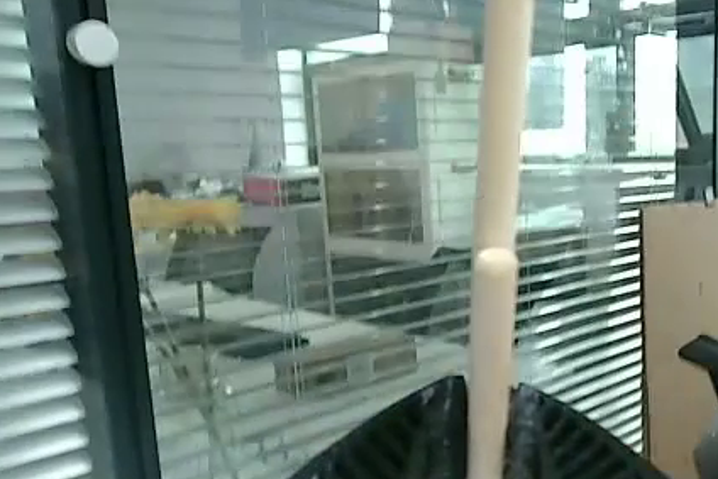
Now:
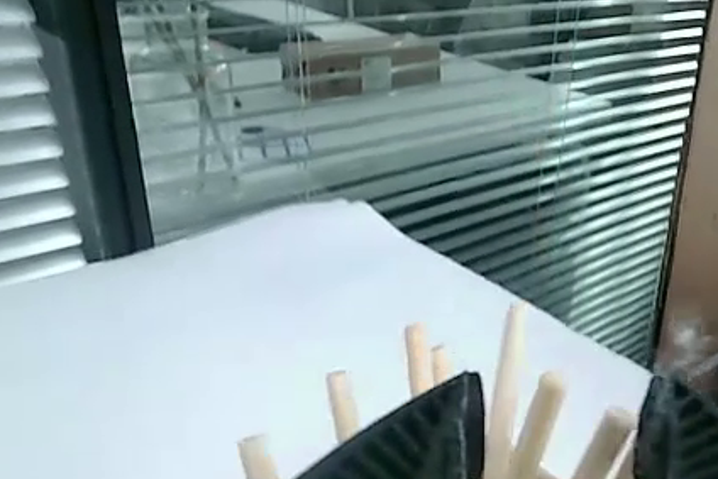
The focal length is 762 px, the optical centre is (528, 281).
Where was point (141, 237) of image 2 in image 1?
out of view
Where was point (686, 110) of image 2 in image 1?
[640, 366]
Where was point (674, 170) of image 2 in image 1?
[639, 421]
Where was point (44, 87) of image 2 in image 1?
[84, 440]
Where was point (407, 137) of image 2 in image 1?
hidden
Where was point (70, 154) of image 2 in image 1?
out of view
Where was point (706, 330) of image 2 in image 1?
out of view
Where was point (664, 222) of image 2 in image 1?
hidden
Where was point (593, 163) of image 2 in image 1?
hidden
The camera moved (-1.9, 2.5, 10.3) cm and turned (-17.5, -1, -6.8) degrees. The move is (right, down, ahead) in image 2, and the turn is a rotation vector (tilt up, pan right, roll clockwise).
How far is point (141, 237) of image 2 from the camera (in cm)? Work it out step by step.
Match in image 1: out of view, so can't triangulate
Depth by eye: about 55.3 cm
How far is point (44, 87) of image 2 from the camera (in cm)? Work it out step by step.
Match in image 1: (84, 440)
Lens distortion: small
With the camera's turn undone = (84, 440) rotated by (17.5, 1, 6.8) degrees = (103, 153)
Disparity in y = 153 - 87 = 66 px
Pixels from centre = 153 - 281 = -128 px
Depth = (focal length * move down - pixels from centre * move ahead) / disparity = (762 * 2.5 - (-128) * 10.3) / 66 = (1905 - (-1318.4)) / 66 = 3223.4 / 66 = 48.8 cm
